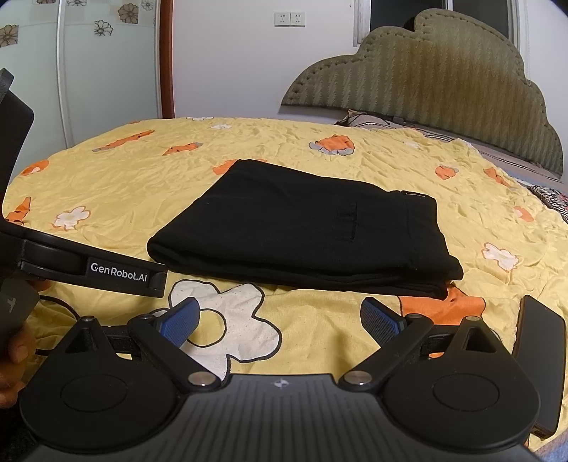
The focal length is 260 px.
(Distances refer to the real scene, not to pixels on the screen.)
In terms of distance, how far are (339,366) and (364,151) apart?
47.8cm

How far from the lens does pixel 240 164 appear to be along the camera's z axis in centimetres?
38.3

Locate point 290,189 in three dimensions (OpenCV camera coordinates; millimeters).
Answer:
(7, -66, 318)

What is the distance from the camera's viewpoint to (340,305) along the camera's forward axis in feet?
0.641

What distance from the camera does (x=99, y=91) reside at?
3.136 ft

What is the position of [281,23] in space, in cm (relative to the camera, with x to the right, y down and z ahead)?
(-1.5, -119.6, 107.0)

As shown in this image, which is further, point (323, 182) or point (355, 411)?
point (323, 182)

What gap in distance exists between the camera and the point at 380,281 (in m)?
0.205

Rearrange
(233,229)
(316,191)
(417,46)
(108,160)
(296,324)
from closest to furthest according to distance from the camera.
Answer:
(296,324) → (233,229) → (316,191) → (108,160) → (417,46)

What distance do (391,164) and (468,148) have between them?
1.723ft

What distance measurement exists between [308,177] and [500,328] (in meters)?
0.294

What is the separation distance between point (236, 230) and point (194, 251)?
0.046 metres

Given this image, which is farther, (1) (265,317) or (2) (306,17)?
(2) (306,17)

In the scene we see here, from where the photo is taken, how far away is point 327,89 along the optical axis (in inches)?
48.46

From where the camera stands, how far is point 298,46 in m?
1.142

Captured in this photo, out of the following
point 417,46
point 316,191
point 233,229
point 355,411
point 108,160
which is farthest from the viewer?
point 417,46

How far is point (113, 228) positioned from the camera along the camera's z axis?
29.6 cm

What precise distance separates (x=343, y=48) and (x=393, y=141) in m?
0.928

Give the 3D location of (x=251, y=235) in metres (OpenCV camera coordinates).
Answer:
(-0.030, -0.008, 0.240)

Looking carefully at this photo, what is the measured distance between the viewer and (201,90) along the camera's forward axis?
52.89 inches

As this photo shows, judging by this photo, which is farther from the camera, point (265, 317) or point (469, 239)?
point (469, 239)

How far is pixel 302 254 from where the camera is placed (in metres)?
0.218

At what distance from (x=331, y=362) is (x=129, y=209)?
0.330 meters
